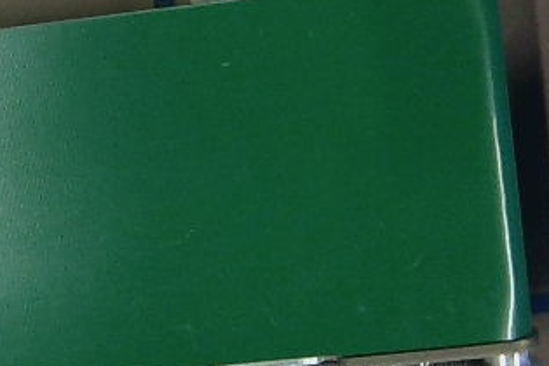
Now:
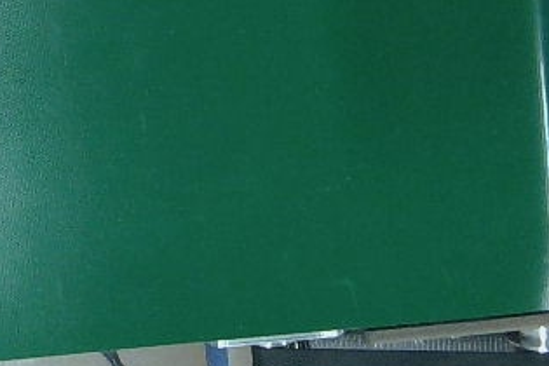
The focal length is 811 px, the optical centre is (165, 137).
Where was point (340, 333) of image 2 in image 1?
[322, 361]
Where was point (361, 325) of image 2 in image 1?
[340, 352]
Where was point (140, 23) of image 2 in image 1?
[143, 85]
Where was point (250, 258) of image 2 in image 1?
[239, 293]
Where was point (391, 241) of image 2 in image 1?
[364, 278]
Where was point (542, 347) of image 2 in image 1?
out of view
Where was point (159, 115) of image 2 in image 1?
[159, 166]
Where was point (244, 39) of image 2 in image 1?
[234, 99]
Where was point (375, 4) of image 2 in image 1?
[348, 70]
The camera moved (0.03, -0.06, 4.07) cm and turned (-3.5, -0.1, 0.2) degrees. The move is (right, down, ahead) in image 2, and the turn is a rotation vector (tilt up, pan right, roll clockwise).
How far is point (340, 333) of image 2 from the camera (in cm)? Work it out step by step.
Match in image 1: (322, 361)
Lens distortion: small
With the camera's turn undone = (322, 361) rotated by (3.5, 0.1, -0.2) degrees = (322, 308)
Shift in y = 308 - 333 = -25 px
Pixels from centre = 308 - 137 = 171 px
Depth = (focal length * move down - pixels from centre * move ahead) / shift = (811 * (-0.06) - 171 * 4.07) / (-25) = (-48.66 - 695.97) / (-25) = -744.63 / (-25) = 29.8 cm
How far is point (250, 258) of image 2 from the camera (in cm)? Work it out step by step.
Match in image 1: (239, 293)
Lens distortion: small
With the camera's turn undone = (239, 293) rotated by (3.5, 0.1, -0.2) degrees = (240, 242)
Shift in y = 242 - 258 = -16 px
Pixels from centre = 242 - 137 = 105 px
Depth = (focal length * move down - pixels from centre * move ahead) / shift = (811 * (-0.06) - 105 * 4.07) / (-16) = (-48.66 - 427.35) / (-16) = -476.01 / (-16) = 29.8 cm
